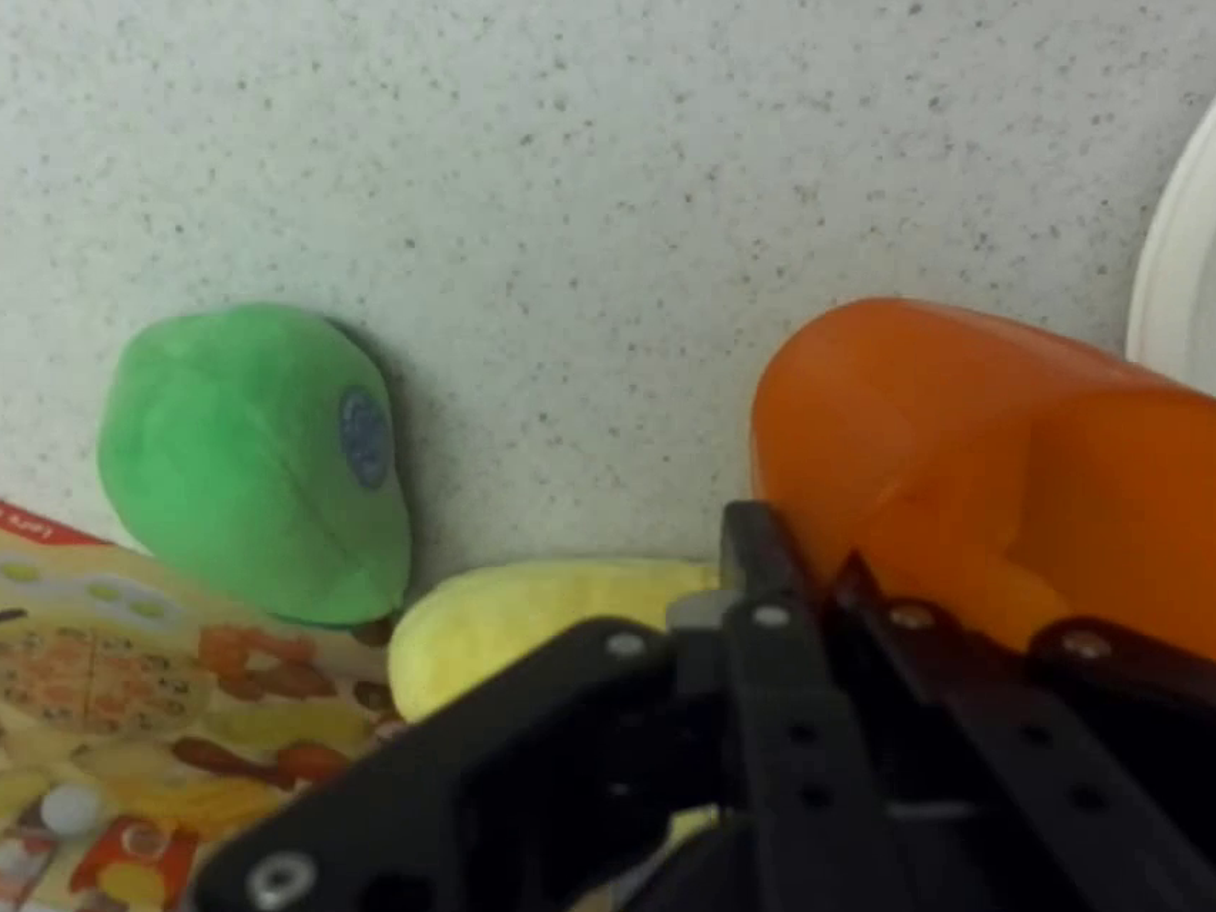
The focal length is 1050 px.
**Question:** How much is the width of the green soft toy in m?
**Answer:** 0.062 m

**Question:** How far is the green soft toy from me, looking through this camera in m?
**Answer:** 0.209 m

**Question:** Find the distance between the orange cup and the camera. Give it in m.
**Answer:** 0.165 m

